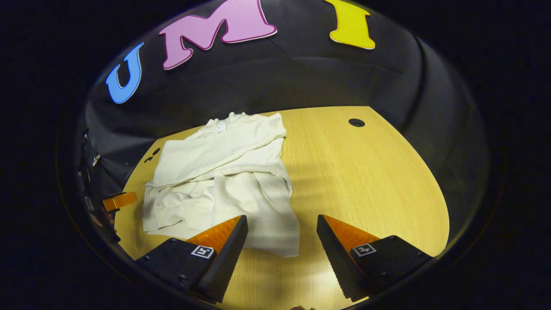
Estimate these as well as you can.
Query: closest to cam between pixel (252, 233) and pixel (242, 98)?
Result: Pixel (252, 233)
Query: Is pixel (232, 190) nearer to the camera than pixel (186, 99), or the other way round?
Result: Pixel (232, 190)
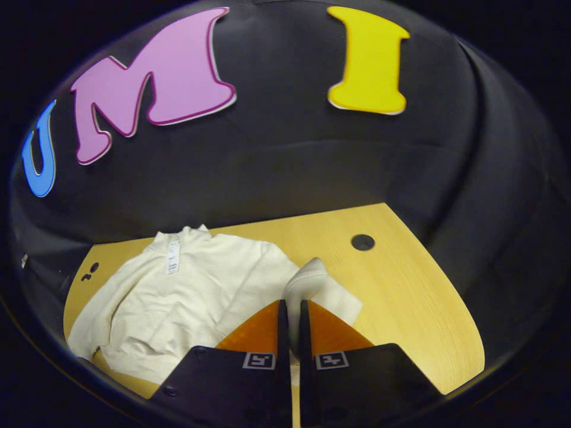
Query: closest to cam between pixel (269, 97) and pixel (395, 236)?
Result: Pixel (269, 97)
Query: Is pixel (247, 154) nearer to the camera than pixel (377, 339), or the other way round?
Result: Pixel (377, 339)
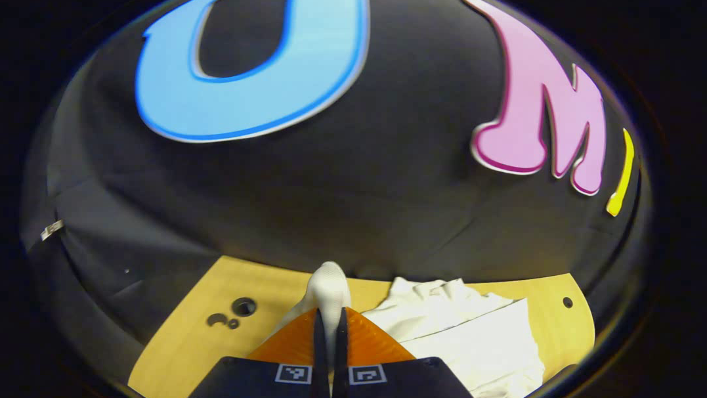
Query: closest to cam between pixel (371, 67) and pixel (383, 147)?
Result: Pixel (371, 67)
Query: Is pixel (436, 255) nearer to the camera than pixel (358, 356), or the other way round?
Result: Pixel (358, 356)
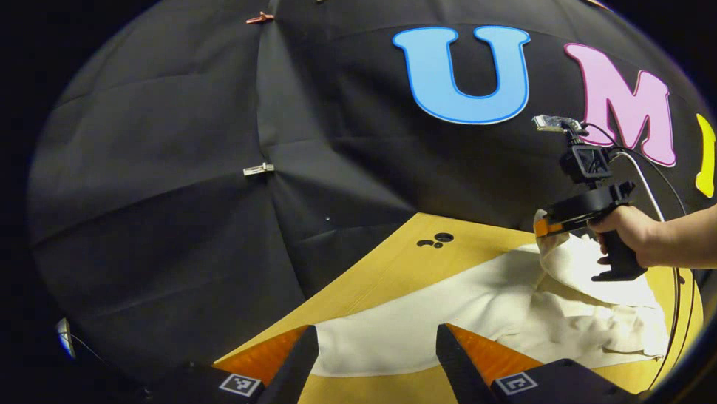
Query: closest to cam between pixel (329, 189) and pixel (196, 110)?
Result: Pixel (196, 110)
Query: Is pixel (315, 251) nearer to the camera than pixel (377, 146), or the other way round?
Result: Pixel (377, 146)
